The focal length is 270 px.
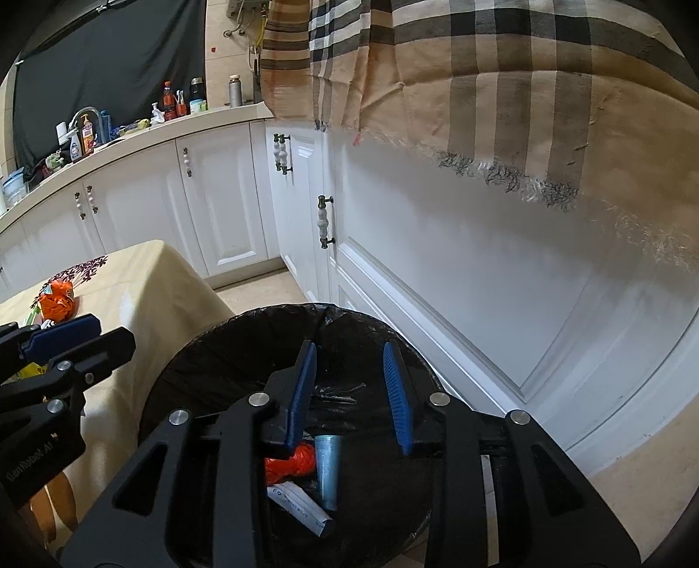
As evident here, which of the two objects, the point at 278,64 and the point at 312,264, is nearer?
the point at 278,64

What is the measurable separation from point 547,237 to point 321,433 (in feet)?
0.981

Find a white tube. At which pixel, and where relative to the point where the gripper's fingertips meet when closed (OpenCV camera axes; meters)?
(302,503), offset (-0.048, 0.175, 0.059)

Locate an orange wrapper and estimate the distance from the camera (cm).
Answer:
(290,465), 21.9 cm

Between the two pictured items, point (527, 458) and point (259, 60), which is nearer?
point (527, 458)

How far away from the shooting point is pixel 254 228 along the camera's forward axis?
1.104 meters

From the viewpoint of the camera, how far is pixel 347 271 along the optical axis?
0.559 metres

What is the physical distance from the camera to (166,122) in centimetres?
101.2

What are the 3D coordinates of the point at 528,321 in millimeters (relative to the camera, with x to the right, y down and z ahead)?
(166, 37, 210)

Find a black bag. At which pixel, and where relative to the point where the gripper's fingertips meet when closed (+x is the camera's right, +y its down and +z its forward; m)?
(244, 332), offset (-0.120, 0.021, 0.152)

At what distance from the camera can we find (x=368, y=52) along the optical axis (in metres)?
0.186

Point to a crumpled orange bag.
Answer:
(56, 301)

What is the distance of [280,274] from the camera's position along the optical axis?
1256 millimetres

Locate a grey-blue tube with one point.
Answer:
(328, 472)

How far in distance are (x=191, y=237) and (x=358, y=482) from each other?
3.575 ft

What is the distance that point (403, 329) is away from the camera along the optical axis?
42.1cm

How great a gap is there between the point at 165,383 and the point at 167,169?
0.925 metres

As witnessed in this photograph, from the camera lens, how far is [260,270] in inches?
48.90

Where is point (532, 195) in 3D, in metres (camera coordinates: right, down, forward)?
(0.114, -0.054, 0.135)

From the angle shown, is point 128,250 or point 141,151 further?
point 141,151

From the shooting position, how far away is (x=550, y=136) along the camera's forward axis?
0.354ft

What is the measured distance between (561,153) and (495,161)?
0.160 ft
